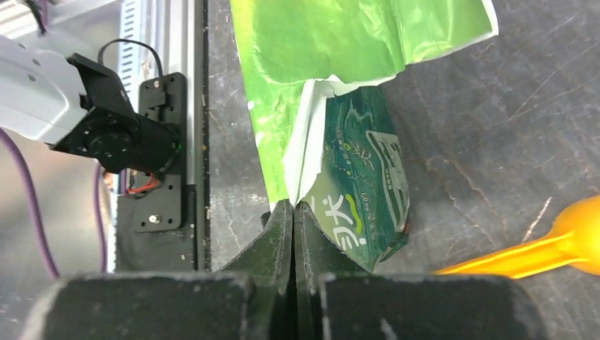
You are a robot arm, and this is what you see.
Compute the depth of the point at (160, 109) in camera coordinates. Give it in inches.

17.4in.

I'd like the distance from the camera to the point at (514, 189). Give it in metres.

0.303m.

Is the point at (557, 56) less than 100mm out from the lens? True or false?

False.

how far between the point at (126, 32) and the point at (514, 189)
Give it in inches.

20.9in.

